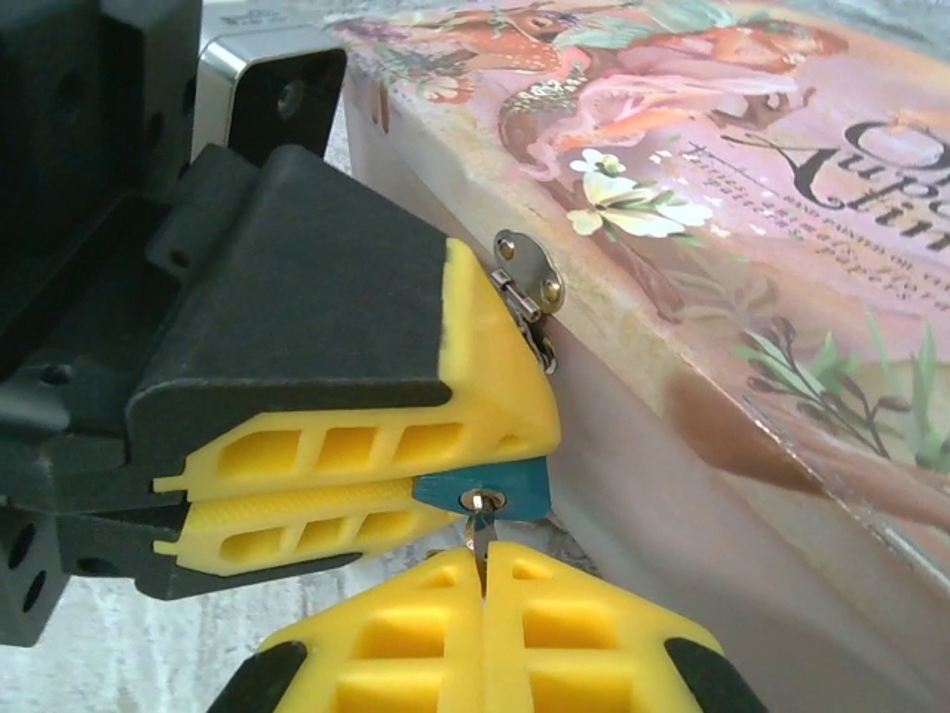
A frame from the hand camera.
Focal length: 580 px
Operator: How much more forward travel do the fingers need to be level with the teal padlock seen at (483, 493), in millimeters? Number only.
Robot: 12
